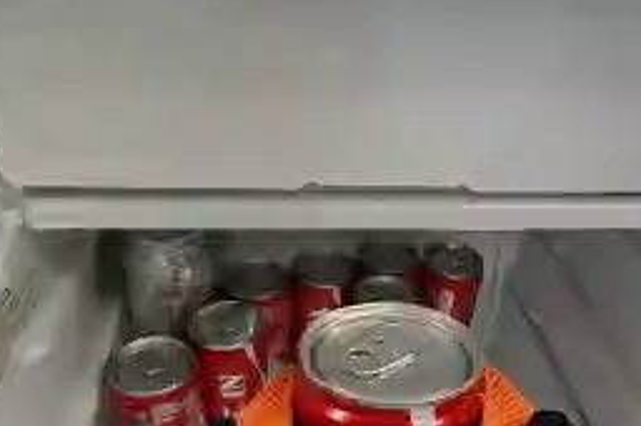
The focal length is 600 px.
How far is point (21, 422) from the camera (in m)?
0.290
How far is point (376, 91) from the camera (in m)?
0.248
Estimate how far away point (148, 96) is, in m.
0.230
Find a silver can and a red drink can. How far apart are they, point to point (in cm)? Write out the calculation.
Silver can: at (166, 261), depth ≈ 41.2 cm
Red drink can: at (454, 269), depth ≈ 51.3 cm
Offset across the image ≈ 20.9 cm
Depth offset = 51.3 - 41.2 = 10.1 cm
Total distance = √(offset across the image² + depth offset²) = √(20.9² + 10.1²) = 23.2 cm
